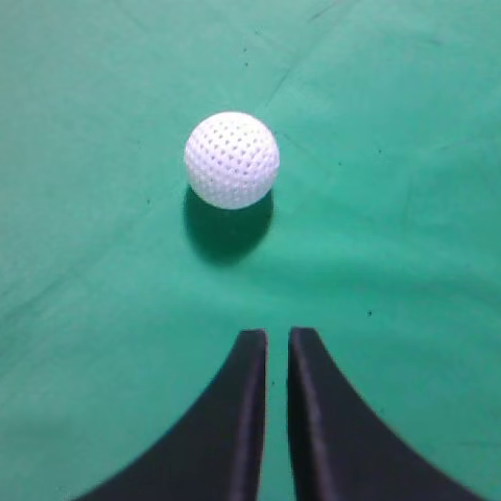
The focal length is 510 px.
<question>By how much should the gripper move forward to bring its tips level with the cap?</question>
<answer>No cap in view, so I can't say.</answer>
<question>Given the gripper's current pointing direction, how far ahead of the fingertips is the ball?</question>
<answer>Measured along the approach axis, the fingertips are short of the ball by 8.7 cm.</answer>
